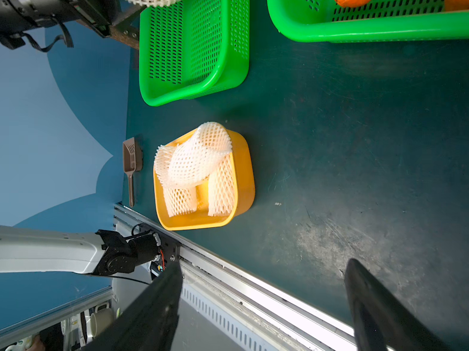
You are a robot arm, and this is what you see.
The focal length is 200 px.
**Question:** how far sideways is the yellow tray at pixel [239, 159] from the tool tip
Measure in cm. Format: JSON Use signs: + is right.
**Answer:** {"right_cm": -3.5}

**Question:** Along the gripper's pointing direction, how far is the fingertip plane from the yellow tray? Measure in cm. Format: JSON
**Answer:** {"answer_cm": 24.1}

